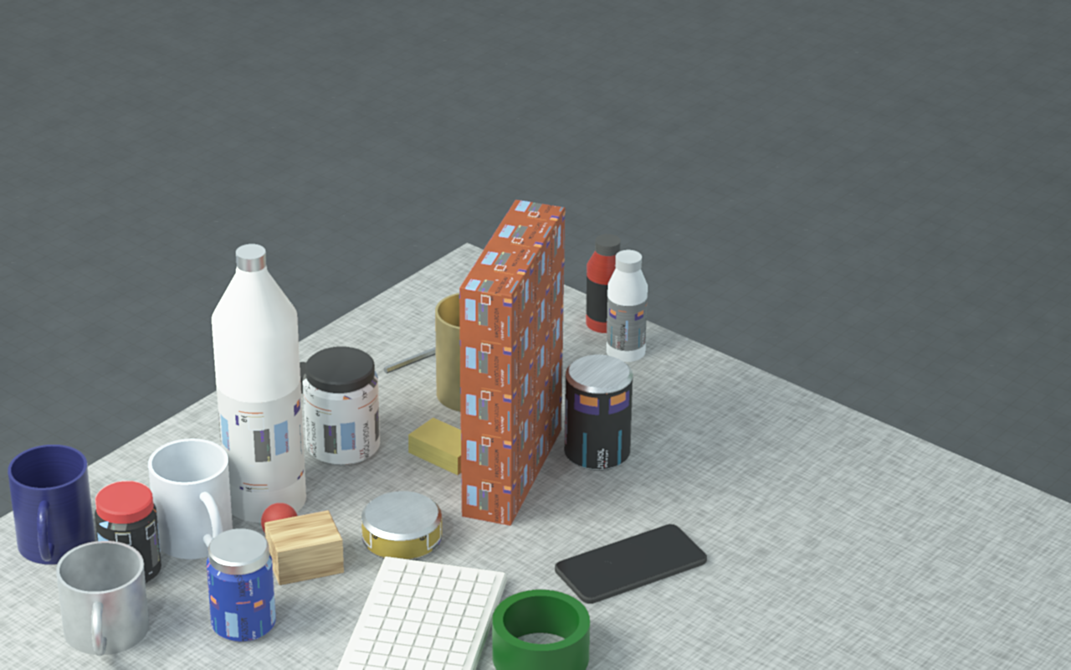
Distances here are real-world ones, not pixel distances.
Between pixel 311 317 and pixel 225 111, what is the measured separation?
82.3 cm

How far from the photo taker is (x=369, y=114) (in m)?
5.251

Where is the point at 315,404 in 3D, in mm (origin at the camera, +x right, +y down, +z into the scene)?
(-241, 76, 2813)

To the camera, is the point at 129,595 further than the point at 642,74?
No

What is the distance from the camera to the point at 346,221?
16.012 feet

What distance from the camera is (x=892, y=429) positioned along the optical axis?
2.920 metres

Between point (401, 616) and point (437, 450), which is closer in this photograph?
point (401, 616)

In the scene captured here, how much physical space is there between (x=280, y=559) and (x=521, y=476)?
0.285 metres

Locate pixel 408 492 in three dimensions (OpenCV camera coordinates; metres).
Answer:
(-0.135, 0.168, 2.750)

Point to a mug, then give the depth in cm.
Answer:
(50,502), 265.4 cm

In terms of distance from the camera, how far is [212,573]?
255.4 cm

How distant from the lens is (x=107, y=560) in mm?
2613

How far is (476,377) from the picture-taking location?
2.670 metres

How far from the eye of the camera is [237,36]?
5551 mm

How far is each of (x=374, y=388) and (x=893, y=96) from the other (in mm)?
2731

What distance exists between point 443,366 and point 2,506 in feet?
4.649

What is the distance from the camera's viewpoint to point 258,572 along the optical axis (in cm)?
255.3

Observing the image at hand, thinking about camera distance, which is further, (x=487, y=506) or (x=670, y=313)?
(x=670, y=313)
